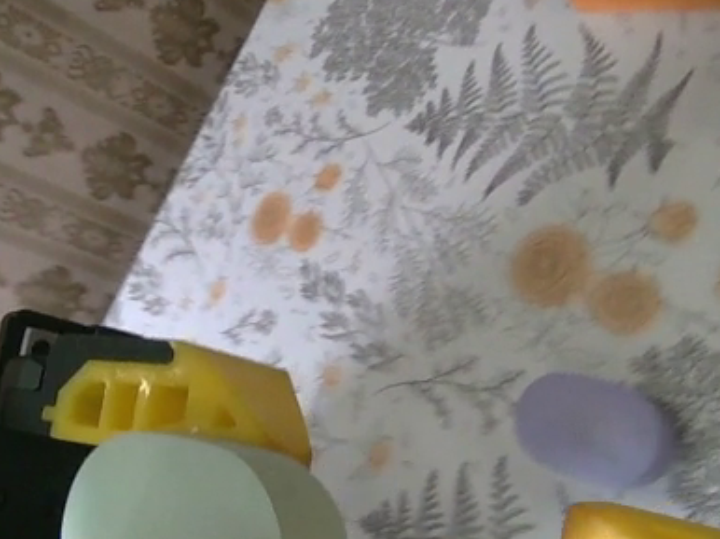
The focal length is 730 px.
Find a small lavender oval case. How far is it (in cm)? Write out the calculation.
Position in the image: (586, 426)
Edge pixels: (579, 480), (609, 382)
Size in pixels = sqrt((609 - 579)**2 + (480 - 382)**2) = 102 px
True size ~ 4.0 cm
Depth = focal length * true size / size in pixels = 730 * 4.0 / 102 = 28.6 cm
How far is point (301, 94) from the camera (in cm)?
53.7
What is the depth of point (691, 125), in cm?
31.6
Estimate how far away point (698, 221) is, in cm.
30.2
